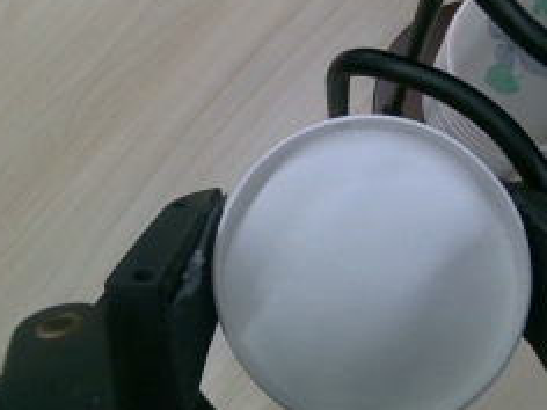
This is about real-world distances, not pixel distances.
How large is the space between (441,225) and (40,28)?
0.259 m

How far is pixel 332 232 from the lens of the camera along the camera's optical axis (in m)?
0.084

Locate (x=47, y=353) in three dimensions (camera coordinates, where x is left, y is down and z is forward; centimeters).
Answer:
(2.7, 1.8, 6.4)

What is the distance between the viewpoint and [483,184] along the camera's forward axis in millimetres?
82

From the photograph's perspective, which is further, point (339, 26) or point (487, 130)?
point (339, 26)

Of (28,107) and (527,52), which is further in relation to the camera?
(28,107)

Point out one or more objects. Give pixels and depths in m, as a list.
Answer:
- top cup (372, 272): 0.082 m

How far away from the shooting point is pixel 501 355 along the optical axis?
0.077 metres

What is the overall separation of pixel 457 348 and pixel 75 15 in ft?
0.865

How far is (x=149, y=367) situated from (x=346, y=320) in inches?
1.20

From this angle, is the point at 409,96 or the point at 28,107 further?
the point at 28,107

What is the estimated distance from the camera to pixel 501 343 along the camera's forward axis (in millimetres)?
77

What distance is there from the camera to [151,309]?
7.1 cm

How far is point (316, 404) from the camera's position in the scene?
3.12 inches

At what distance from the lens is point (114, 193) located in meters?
0.250

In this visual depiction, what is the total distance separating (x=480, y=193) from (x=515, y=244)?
10 mm

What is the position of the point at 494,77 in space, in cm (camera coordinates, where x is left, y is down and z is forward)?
(-7.0, -4.0, 15.1)

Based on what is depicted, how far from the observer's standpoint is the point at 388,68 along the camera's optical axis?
4.47 inches
